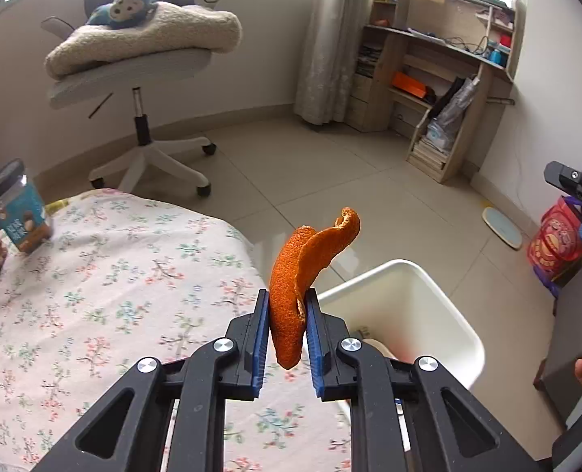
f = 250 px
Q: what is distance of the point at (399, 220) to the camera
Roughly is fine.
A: 87 cm or so.
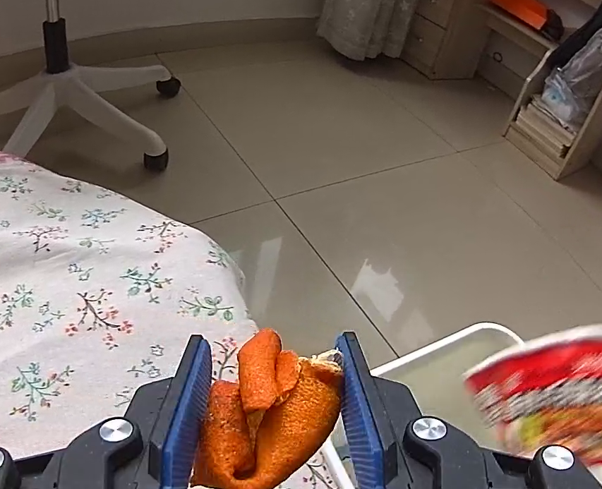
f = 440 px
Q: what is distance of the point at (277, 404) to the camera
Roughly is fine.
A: 10 cm or so.
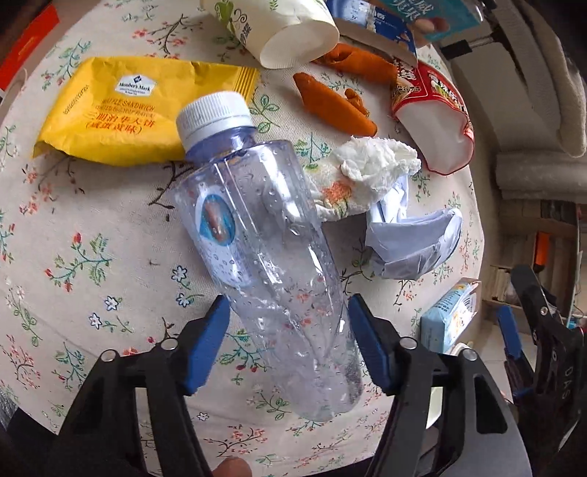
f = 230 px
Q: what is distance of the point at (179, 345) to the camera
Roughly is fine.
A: 7 cm or so.
